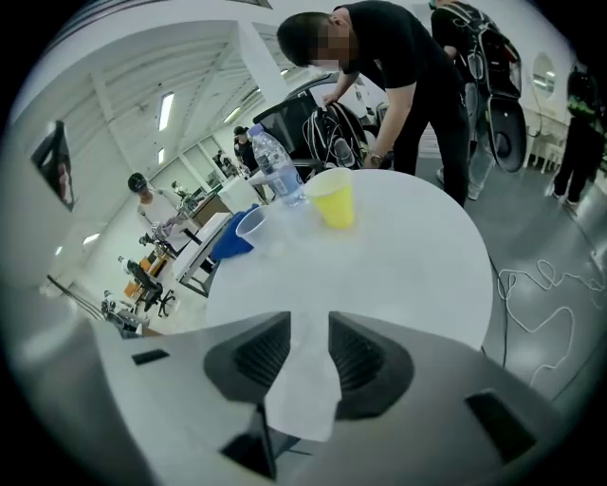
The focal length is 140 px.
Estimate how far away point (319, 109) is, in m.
0.530
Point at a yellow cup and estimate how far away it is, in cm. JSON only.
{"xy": [335, 199], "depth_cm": 18.3}
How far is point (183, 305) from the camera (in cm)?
182.6
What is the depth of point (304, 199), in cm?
33.6
